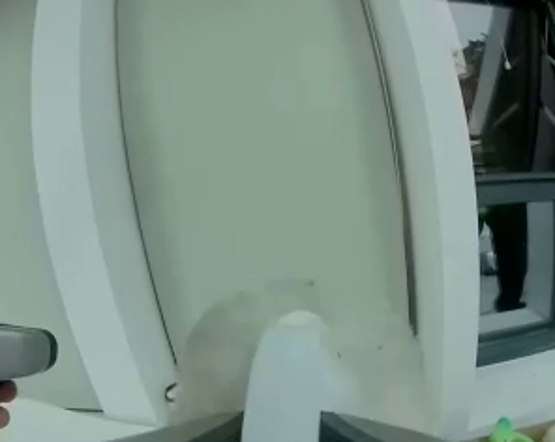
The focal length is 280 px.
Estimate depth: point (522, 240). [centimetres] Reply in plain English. Point (522, 240) sits 97.1 cm from the camera.
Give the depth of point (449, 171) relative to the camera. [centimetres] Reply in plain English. In camera coordinates, point (449, 171) has a depth of 55.2 cm.
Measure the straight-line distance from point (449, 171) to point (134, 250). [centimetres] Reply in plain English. Point (134, 250) lies at a distance from point (449, 171) of about 87.9 cm.
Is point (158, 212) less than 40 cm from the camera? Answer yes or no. No.
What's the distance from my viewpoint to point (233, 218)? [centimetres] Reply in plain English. From the viewpoint of this photo, point (233, 218) is 82.1 cm away.
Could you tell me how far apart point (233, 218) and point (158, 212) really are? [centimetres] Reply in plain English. The direct distance between point (233, 218) and point (158, 212) works out to 24.5 cm.
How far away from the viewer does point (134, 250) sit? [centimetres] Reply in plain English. The z-distance from the camera to point (134, 250) is 83.7 cm.
